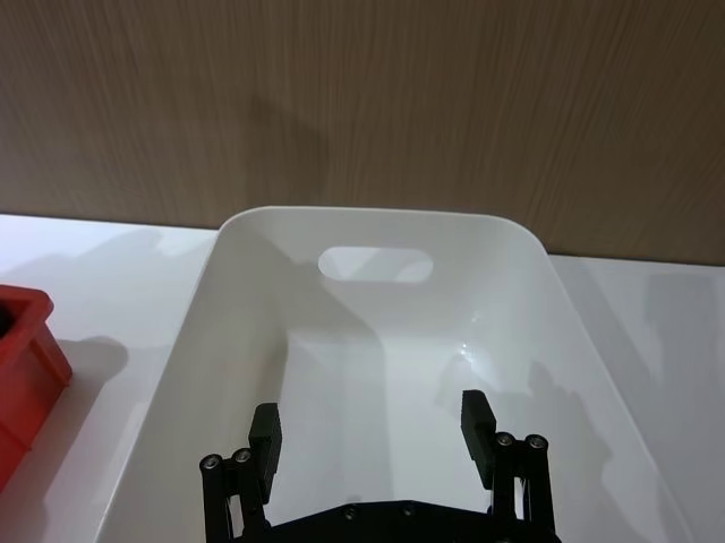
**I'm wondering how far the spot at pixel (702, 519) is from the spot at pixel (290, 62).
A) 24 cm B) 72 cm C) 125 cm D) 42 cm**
D) 42 cm

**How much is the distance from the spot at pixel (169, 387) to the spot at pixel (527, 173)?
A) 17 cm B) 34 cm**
B) 34 cm

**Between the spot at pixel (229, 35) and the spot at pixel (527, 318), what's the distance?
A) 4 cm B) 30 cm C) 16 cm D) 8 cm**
B) 30 cm

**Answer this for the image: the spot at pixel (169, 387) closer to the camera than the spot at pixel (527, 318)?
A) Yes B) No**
A) Yes

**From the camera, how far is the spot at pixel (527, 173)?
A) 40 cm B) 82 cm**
A) 40 cm

